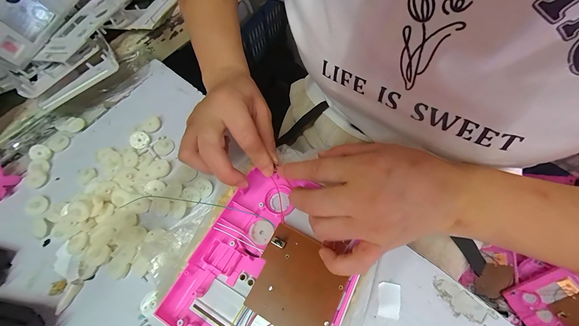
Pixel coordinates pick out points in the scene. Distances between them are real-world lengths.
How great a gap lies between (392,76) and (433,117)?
4.4 cm

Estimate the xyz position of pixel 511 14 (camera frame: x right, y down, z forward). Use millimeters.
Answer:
(116, -77, 128)

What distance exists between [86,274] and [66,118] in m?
0.22

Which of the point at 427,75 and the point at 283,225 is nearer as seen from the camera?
the point at 427,75

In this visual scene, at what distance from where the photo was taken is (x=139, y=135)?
32.2 centimetres

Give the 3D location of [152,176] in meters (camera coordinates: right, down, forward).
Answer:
(-0.167, 0.017, 0.299)

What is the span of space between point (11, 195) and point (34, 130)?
3.62 inches

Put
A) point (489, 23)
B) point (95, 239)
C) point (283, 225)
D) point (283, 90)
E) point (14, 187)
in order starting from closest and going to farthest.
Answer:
point (489, 23) → point (283, 225) → point (95, 239) → point (14, 187) → point (283, 90)

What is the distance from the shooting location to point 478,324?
22.2cm

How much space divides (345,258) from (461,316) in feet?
0.45

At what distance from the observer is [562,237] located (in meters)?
0.17

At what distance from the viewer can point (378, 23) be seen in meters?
0.18

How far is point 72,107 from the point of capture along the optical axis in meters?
0.35

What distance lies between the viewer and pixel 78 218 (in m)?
0.27

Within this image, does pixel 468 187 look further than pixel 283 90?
No

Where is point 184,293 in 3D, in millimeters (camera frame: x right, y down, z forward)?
(-90, 111, 211)

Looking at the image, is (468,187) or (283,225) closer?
(468,187)

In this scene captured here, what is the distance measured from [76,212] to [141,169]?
0.08 meters

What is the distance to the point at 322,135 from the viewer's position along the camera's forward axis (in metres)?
0.35

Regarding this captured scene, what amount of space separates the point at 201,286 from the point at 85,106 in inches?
12.62

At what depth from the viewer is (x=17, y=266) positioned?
0.27m

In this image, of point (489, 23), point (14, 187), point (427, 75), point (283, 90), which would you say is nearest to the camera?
point (489, 23)

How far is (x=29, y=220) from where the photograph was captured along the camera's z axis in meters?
0.29
